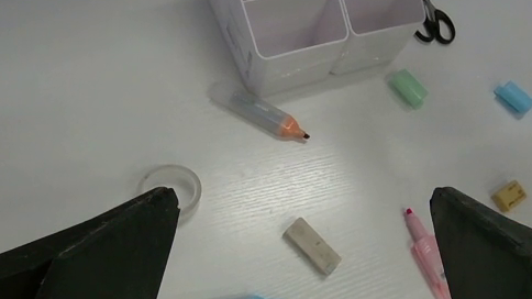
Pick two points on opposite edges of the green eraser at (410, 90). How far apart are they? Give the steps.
Actual size ~ 4.4 cm
Opposite edges: (393, 74), (423, 102)
Size in pixels = sqrt((423 - 393)**2 + (102 - 74)**2) = 41 px
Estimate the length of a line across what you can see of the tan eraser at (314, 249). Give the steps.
Actual size ~ 5.4 cm
Opposite edges: (291, 225), (334, 269)
Size in pixels = sqrt((334 - 291)**2 + (269 - 225)**2) = 62 px
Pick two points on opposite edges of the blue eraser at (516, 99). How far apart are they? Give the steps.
Actual size ~ 4.1 cm
Opposite edges: (503, 86), (528, 111)
Size in pixels = sqrt((528 - 503)**2 + (111 - 86)**2) = 35 px
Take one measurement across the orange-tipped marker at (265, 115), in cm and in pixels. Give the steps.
Actual size ~ 10.5 cm
Opposite edges: (213, 86), (307, 139)
Size in pixels = sqrt((307 - 213)**2 + (139 - 86)**2) = 108 px
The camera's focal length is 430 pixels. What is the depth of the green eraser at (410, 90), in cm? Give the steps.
Depth = focal length * actual size / size in pixels = 430 * 4.4 / 41 = 46.1 cm
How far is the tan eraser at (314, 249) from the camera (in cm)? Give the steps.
Depth = focal length * actual size / size in pixels = 430 * 5.4 / 62 = 37.5 cm
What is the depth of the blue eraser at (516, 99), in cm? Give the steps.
Depth = focal length * actual size / size in pixels = 430 * 4.1 / 35 = 50.4 cm
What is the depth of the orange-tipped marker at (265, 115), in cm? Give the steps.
Depth = focal length * actual size / size in pixels = 430 * 10.5 / 108 = 41.8 cm
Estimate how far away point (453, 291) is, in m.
0.13
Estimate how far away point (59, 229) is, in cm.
34.0
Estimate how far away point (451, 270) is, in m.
0.13
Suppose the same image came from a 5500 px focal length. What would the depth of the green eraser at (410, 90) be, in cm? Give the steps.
Depth = focal length * actual size / size in pixels = 5500 * 4.4 / 41 = 590.2 cm
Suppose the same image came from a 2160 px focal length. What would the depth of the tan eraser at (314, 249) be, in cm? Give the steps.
Depth = focal length * actual size / size in pixels = 2160 * 5.4 / 62 = 188.1 cm
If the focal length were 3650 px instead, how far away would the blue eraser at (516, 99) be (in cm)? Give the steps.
Depth = focal length * actual size / size in pixels = 3650 * 4.1 / 35 = 427.6 cm
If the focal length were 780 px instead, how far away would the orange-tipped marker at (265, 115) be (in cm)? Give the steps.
Depth = focal length * actual size / size in pixels = 780 * 10.5 / 108 = 75.8 cm
